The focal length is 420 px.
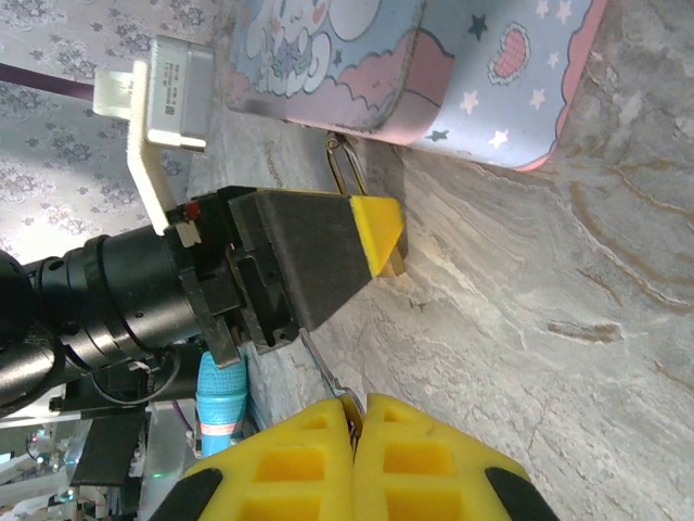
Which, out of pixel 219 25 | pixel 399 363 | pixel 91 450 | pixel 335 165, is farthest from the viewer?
pixel 91 450

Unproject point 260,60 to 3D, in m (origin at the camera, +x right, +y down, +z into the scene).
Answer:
(-0.041, -0.095, 0.199)

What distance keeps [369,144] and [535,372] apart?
0.157m

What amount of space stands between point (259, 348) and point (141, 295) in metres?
0.054

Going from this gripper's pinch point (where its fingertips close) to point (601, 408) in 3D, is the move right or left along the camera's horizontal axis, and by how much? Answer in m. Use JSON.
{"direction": "right", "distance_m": 0.078}

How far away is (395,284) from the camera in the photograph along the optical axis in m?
0.222

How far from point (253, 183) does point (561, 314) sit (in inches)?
13.10

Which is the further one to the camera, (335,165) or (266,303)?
(335,165)

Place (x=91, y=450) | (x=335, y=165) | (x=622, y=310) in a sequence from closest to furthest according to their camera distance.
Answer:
1. (x=622, y=310)
2. (x=335, y=165)
3. (x=91, y=450)

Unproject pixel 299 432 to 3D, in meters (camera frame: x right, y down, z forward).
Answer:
(-0.009, 0.031, 0.075)

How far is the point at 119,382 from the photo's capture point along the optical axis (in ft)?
1.344

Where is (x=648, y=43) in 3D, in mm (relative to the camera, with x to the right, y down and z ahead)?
(91, -66, 127)

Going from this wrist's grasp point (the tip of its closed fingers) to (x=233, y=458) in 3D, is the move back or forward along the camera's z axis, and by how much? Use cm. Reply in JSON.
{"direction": "back", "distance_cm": 2.6}

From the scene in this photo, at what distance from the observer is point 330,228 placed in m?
0.168

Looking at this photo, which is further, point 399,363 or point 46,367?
point 399,363

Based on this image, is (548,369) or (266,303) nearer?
(548,369)

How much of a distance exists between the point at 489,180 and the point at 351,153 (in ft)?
0.371

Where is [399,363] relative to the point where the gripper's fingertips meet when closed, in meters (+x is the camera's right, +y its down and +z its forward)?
(0.025, 0.016, 0.122)

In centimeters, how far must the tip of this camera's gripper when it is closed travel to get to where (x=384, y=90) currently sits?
8.5

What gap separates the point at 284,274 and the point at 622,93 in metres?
0.130

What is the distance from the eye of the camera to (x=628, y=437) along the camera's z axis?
125 mm

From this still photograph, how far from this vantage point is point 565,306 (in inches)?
5.67

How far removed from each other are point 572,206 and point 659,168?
0.027 m

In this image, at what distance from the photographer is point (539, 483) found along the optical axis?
147 millimetres

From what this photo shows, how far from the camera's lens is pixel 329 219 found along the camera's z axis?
0.549 ft

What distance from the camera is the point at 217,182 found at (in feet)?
1.740

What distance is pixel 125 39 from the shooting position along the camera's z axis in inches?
23.84
